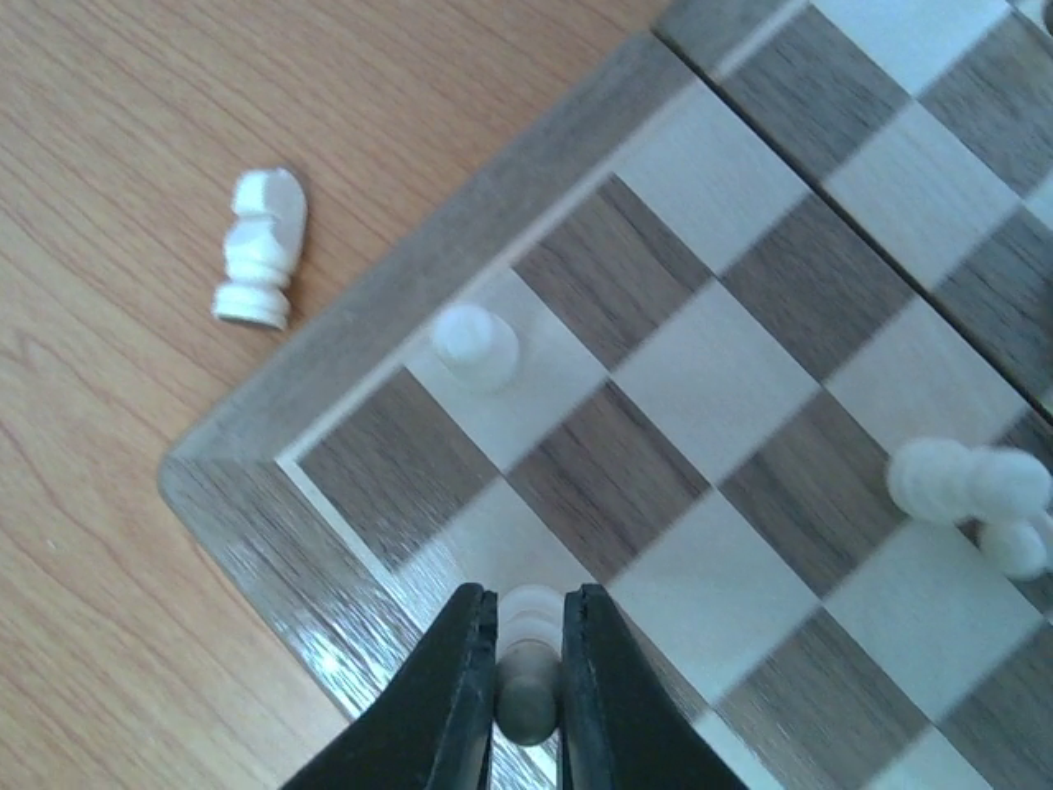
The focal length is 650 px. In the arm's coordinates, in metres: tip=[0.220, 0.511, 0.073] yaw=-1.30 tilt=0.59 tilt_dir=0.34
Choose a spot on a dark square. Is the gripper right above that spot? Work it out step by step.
Dark square: at (604, 478)
Spot straight below the gripper: (535, 611)
Error right in the picture: about 0.012 m
Error up in the picture: about 0.018 m
Picture right, in the arm's axes = (cos(yaw), sin(yaw)) = (cos(-1.30), sin(-1.30)) = (0.267, -0.964)
Picture up, in the arm's axes = (-sin(yaw), cos(yaw)) = (0.964, 0.267)
Move = error right * picture right + error up * picture up = 0.012 * (0.267, -0.964) + 0.018 * (0.964, 0.267) = (0.021, -0.007) m
Goal = tip + move = (0.220, 0.511) + (0.021, -0.007) = (0.241, 0.504) m
Distance to move = sqrt(0.021^2 + (-0.007)^2) = 0.022 m
Lined up (within 0.02 m)? 0.022 >= 0.02, so no
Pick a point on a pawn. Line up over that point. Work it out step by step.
Pawn: at (477, 346)
Spot straight below the gripper: (535, 611)
Error right in the picture: about -0.009 m
Error up in the picture: about 0.041 m
Picture right, in the arm's axes = (cos(yaw), sin(yaw)) = (cos(-1.30), sin(-1.30)) = (0.267, -0.964)
Picture up, in the arm's axes = (-sin(yaw), cos(yaw)) = (0.964, 0.267)
Move = error right * picture right + error up * picture up = -0.009 * (0.267, -0.964) + 0.041 * (0.964, 0.267) = (0.037, 0.020) m
Goal = tip + move = (0.220, 0.511) + (0.037, 0.020) = (0.257, 0.531) m
Distance to move = sqrt(0.037^2 + 0.020^2) = 0.042 m
Lined up to begin with (within 0.02 m)? 0.042 >= 0.02, so no
